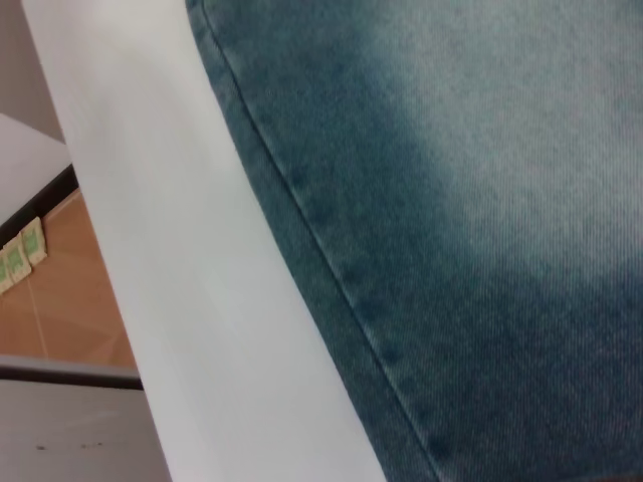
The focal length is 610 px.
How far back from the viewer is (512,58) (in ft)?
0.745

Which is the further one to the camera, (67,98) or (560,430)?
(67,98)

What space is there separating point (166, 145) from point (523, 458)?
0.693ft

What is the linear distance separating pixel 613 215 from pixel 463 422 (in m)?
0.083

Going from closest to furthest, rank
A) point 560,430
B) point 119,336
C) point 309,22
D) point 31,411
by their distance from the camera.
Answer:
point 560,430 → point 309,22 → point 31,411 → point 119,336

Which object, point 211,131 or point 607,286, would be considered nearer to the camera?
point 607,286

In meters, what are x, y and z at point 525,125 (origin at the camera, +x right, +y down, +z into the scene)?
(0.071, -0.042, 0.219)

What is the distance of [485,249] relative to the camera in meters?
0.214

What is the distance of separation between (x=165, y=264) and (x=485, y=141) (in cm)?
15.2

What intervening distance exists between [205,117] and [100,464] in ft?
1.069

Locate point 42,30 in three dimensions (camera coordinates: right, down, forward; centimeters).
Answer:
(-17.3, -12.8, 37.2)

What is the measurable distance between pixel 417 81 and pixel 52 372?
43.3cm

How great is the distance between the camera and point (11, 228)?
51.53 inches

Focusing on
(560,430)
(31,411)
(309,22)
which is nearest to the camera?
(560,430)

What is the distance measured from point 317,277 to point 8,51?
1.198 meters

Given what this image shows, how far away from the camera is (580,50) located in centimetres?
21.6

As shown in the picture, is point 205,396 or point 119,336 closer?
point 205,396

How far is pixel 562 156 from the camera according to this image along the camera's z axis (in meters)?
0.210

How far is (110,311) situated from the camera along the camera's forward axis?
44.92 inches

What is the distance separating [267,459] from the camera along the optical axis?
0.233 meters

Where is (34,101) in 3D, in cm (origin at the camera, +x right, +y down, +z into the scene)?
(-56.3, -27.0, 117.9)

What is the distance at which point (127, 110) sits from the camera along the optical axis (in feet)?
1.046

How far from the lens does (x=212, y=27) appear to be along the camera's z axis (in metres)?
0.301
